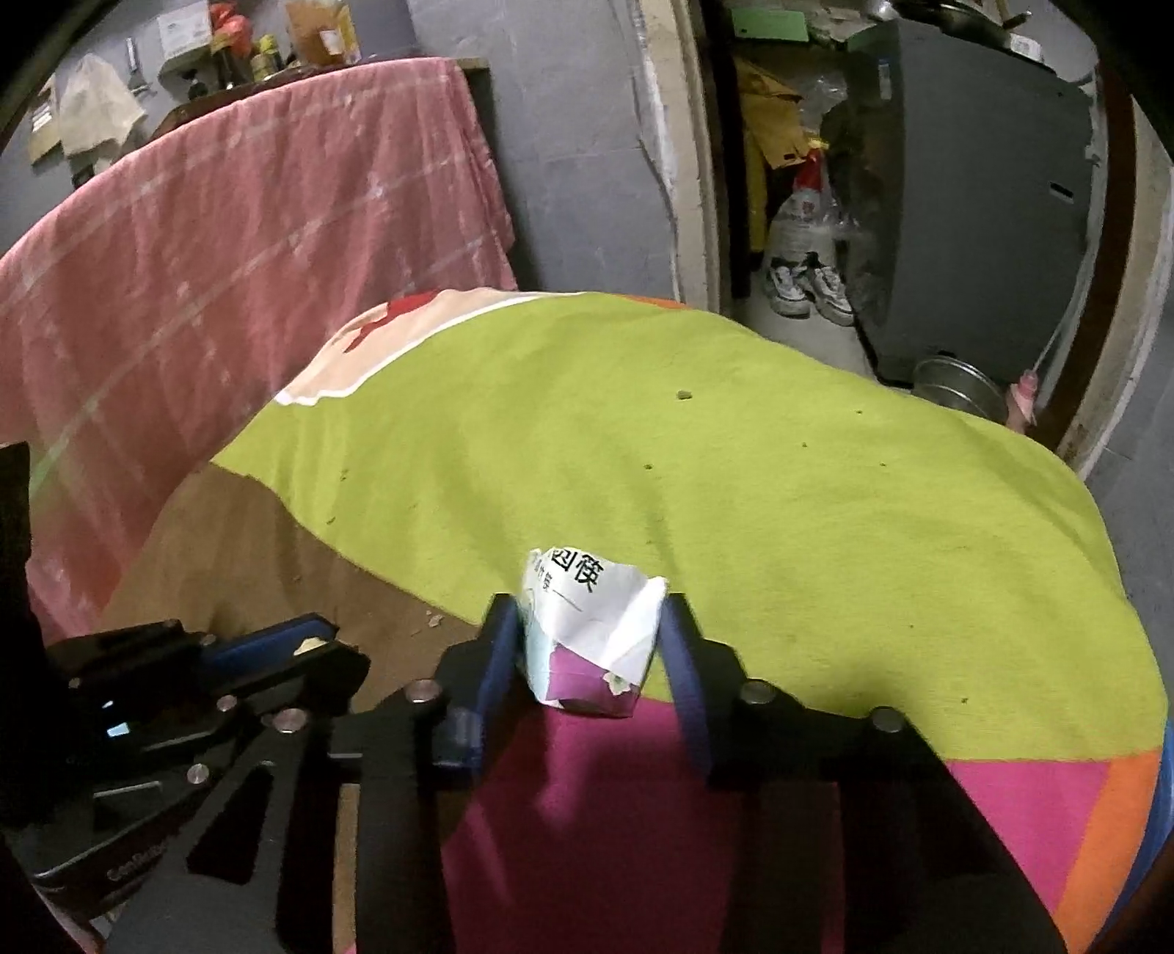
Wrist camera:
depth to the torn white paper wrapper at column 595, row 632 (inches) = 4
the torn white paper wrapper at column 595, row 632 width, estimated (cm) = 3
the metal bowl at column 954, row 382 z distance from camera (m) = 0.65
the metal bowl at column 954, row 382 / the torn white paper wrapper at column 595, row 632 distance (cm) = 95
